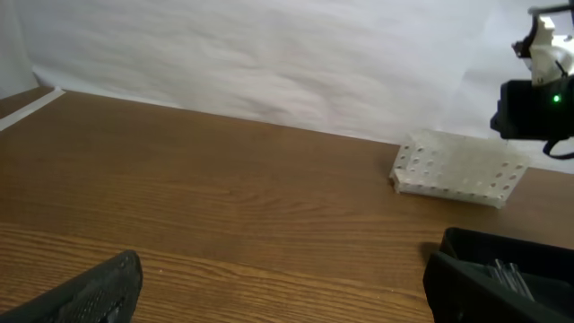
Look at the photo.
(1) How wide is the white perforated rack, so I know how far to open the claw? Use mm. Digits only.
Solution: 103
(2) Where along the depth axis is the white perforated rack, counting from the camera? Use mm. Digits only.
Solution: 447
